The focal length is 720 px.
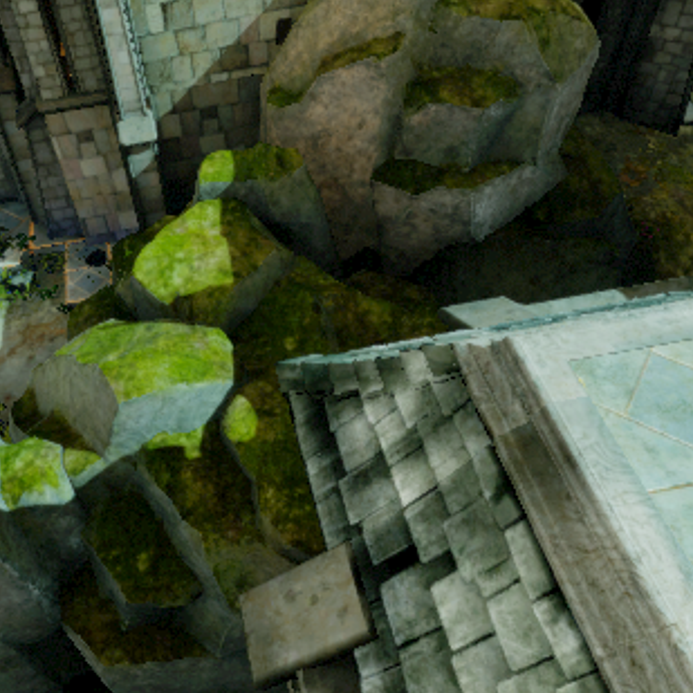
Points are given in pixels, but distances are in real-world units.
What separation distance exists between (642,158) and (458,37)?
996 centimetres

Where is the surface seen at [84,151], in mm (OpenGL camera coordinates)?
(-6234, 4643, -16008)

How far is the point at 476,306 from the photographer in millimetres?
7917

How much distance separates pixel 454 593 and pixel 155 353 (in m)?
6.95

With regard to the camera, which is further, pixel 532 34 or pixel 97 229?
pixel 97 229

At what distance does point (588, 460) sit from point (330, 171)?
11.0 metres

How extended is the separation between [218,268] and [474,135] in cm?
535

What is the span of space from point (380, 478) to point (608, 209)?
12.1m

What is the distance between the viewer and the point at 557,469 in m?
4.56

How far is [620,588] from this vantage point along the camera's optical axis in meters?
4.13

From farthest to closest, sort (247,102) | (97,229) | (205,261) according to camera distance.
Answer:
(97,229) > (247,102) > (205,261)

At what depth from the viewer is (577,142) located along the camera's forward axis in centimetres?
1628

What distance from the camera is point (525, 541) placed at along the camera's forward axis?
4.59m

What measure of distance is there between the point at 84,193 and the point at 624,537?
1575 centimetres

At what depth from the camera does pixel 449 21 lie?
520 inches

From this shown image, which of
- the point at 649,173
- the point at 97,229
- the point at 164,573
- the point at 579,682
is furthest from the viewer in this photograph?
the point at 649,173

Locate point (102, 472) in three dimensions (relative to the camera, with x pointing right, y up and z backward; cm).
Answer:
(-378, -193, -1060)

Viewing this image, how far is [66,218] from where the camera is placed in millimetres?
17884

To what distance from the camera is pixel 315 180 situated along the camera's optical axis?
14730mm

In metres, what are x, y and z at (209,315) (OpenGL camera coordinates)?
(-2.34, 0.54, -11.81)

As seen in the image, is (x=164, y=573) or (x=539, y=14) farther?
(x=539, y=14)

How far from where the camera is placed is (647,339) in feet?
16.7
